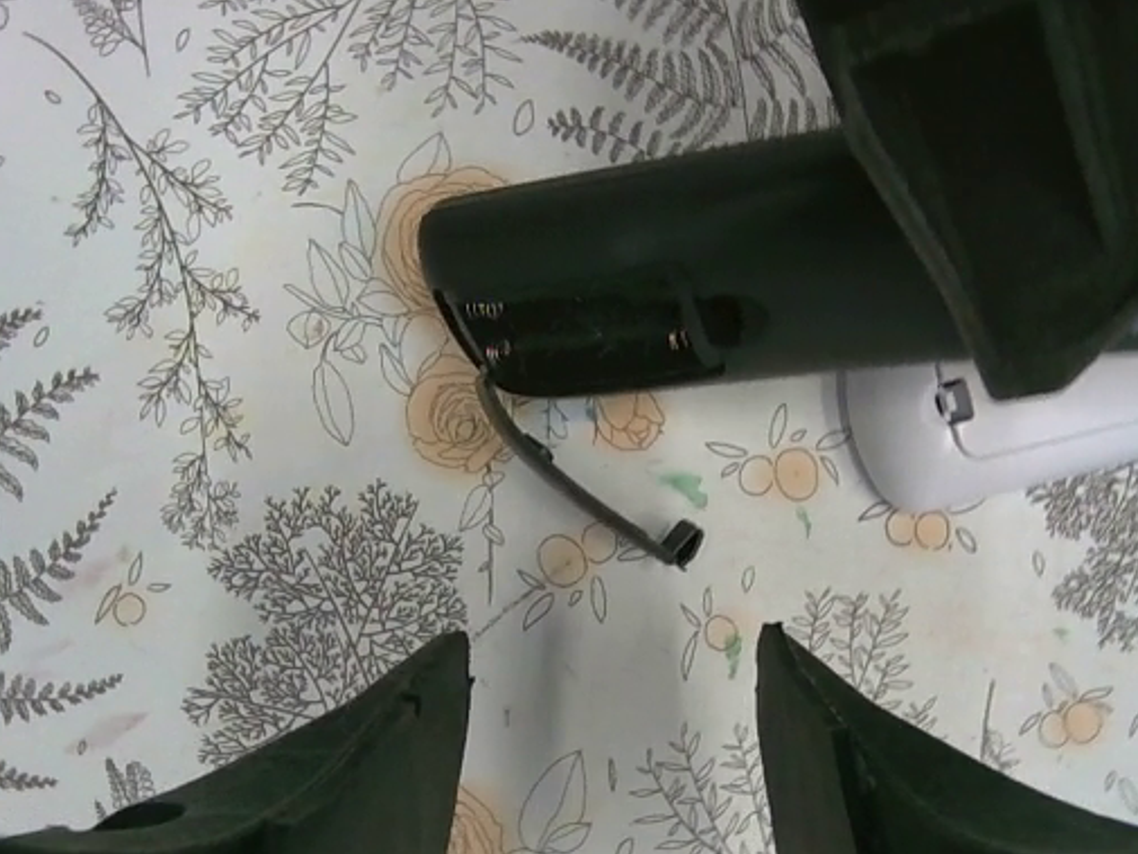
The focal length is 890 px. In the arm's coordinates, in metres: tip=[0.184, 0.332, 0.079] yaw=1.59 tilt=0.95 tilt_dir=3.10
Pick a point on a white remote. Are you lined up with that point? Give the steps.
White remote: at (938, 445)
Spot straight below the gripper: (595, 639)
Gap right in the picture ≈ 0.076 m
Gap up in the picture ≈ 0.044 m
Picture right, in the arm's axes = (cos(yaw), sin(yaw)) = (cos(1.59), sin(1.59)) = (-0.019, 1.000)
Picture up, in the arm's axes = (-sin(yaw), cos(yaw)) = (-1.000, -0.019)
Move = gap right · picture right + gap up · picture up = 0.076 · (-0.019, 1.000) + 0.044 · (-1.000, -0.019) = (-0.045, 0.075) m
Target = tip + move = (0.184, 0.332) + (-0.045, 0.075) = (0.139, 0.407) m
Distance to move = √((-0.045)² + 0.075²) = 0.087 m
Lined up (within 0.02 m)? 0.087 ≥ 0.02, so no
